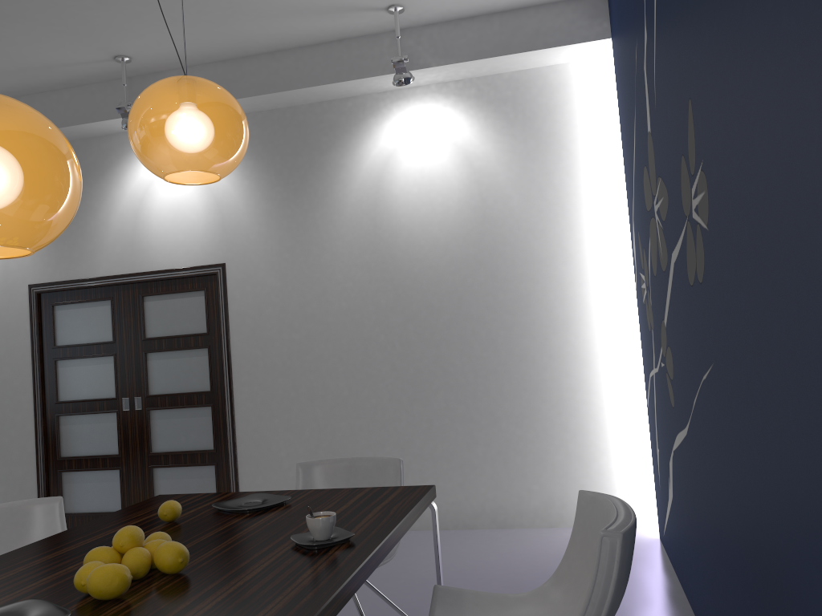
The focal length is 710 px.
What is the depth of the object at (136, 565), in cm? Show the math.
Endpoints: (136, 546), (136, 579)
Actual size ~ 7.9 cm
Size in pixels = 579 - 546 = 33 px
Distance = focal length * actual size / size in pixels = 710 * 7.9 / 33 = 170.0 cm
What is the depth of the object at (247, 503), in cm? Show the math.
Endpoints: (215, 508), (290, 496)
Actual size ~ 26.6 cm
Size in pixels = sqrt((290 - 215)**2 + (508 - 496)**2) = 76 px
Distance = focal length * actual size / size in pixels = 710 * 26.6 / 76 = 248.5 cm
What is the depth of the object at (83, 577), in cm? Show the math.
Endpoints: (96, 560), (78, 590)
Actual size ~ 8.1 cm
Size in pixels = sqrt((96 - 78)**2 + (590 - 560)**2) = 35 px
Distance = focal length * actual size / size in pixels = 710 * 8.1 / 35 = 164.3 cm
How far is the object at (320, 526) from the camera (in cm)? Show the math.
Endpoints: (306, 523), (335, 523)
Actual size ~ 7.9 cm
Size in pixels = 335 - 306 = 29 px
Distance = focal length * actual size / size in pixels = 710 * 7.9 / 29 = 193.4 cm
